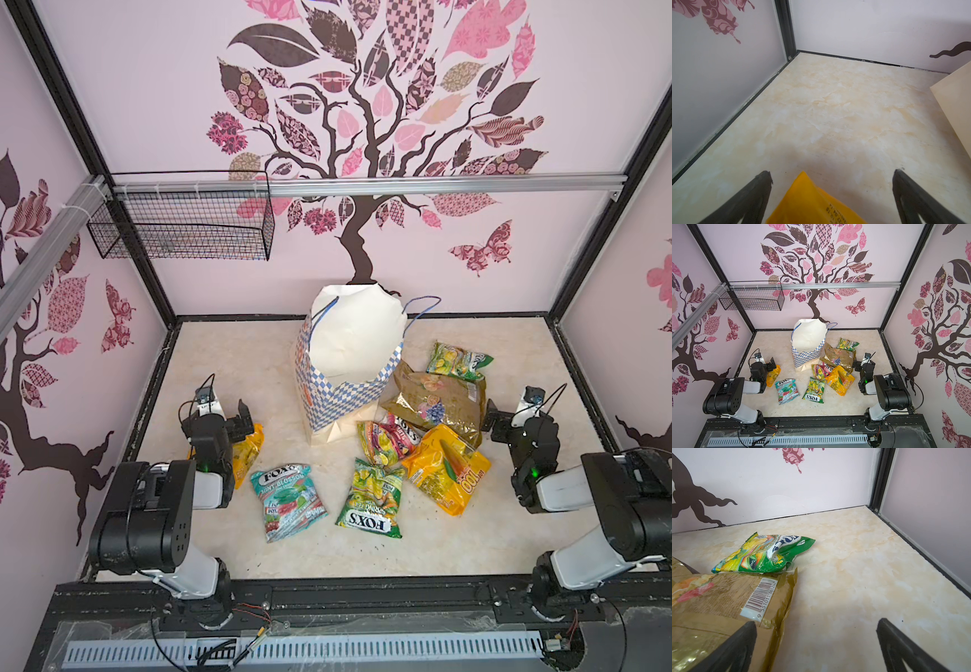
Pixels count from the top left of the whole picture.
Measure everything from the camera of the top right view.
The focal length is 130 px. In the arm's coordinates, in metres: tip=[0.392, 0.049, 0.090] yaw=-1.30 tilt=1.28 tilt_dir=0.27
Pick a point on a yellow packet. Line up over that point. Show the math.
Yellow packet: at (814, 203)
Going straight down, the gripper lands at: (828, 205)
Gap right in the picture ≈ -0.011 m
Gap up in the picture ≈ -0.011 m
Picture right, in the arm's axes = (cos(yaw), sin(yaw)) = (cos(-1.30), sin(-1.30)) = (0.267, -0.964)
Picture up, in the arm's axes = (-sin(yaw), cos(yaw)) = (0.964, 0.267)
Move = gap right × picture right + gap up × picture up = -0.011 × (0.267, -0.964) + (-0.011) × (0.964, 0.267) = (-0.014, 0.008) m
Target = tip + move = (0.392, 0.049) + (-0.014, 0.008) = (0.378, 0.057) m
Distance to move = √((-0.014)² + 0.008²) = 0.016 m
Lined up already (within 0.02 m)? 0.016 < 0.02, so yes
